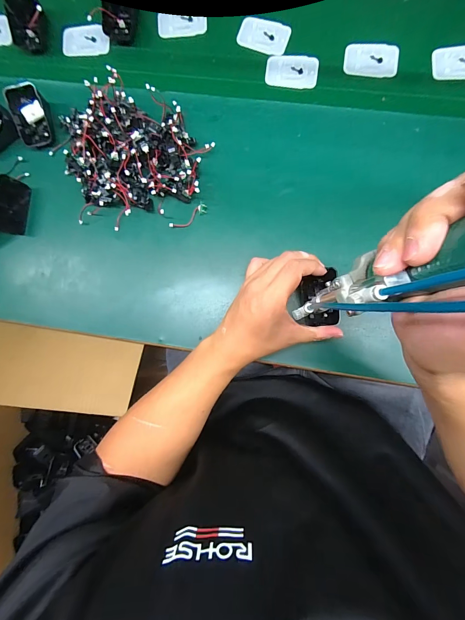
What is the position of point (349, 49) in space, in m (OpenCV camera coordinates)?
(0.156, -0.347, 0.398)

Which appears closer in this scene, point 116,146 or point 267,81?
point 116,146

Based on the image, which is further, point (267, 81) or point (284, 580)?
point (267, 81)

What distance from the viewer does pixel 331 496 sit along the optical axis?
0.24m

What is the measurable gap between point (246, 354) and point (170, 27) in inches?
18.18

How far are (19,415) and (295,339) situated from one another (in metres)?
0.71

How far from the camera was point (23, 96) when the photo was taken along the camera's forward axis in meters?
0.40

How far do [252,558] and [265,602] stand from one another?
31 millimetres

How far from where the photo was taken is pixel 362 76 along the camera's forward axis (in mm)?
403

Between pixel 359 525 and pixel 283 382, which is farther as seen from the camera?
pixel 283 382

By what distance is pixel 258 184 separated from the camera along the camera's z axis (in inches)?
15.40

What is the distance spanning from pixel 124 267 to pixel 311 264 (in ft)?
0.83

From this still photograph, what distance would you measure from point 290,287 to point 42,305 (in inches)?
13.58

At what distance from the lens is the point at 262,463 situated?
0.30 metres

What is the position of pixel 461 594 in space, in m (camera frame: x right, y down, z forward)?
(0.140, 0.174, 0.183)

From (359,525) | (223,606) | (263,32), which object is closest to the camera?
(223,606)

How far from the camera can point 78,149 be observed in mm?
384

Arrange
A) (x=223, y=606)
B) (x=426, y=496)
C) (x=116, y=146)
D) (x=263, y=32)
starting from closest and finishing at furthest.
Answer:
(x=223, y=606) < (x=426, y=496) < (x=116, y=146) < (x=263, y=32)

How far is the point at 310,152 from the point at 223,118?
0.12 m

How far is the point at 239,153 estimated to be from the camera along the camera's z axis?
15.45 inches

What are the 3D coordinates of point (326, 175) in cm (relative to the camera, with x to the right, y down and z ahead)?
(12.3, -17.5, 38.9)

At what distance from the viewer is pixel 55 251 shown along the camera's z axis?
0.42m

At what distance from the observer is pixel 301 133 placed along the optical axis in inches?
15.56
